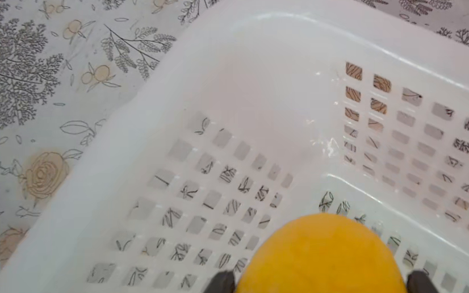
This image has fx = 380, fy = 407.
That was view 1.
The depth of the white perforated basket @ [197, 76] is 0.13 meters.
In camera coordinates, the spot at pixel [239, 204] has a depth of 0.17 meters.
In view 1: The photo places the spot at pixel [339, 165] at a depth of 0.20 meters.
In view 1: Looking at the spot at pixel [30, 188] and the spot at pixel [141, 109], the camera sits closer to the spot at pixel [141, 109].
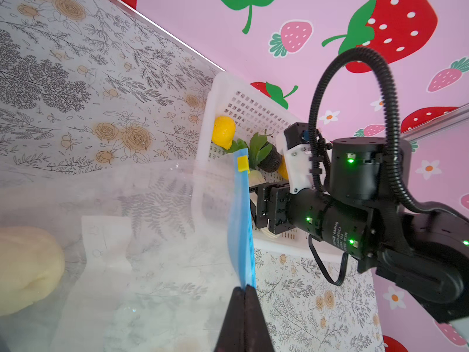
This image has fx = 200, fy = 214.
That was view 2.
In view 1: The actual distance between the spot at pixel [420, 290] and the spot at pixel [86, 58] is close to 0.27 meters.
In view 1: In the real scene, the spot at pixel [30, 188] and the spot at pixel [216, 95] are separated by 0.19 meters, point to point.
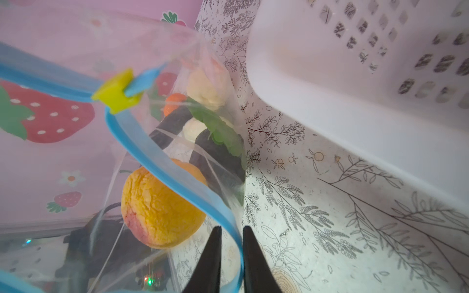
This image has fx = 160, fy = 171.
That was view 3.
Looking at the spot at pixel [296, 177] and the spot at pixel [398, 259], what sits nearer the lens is the spot at pixel [398, 259].
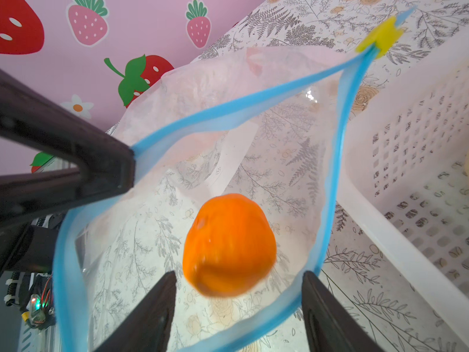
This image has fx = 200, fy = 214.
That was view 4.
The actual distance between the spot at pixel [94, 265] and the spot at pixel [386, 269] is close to 0.39 meters.
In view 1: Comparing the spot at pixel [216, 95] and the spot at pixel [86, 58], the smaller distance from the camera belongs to the spot at pixel [216, 95].
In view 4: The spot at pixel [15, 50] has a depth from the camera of 0.39 meters.
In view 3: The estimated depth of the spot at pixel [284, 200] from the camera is 0.17 meters.
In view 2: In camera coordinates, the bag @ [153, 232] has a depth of 0.30 meters.
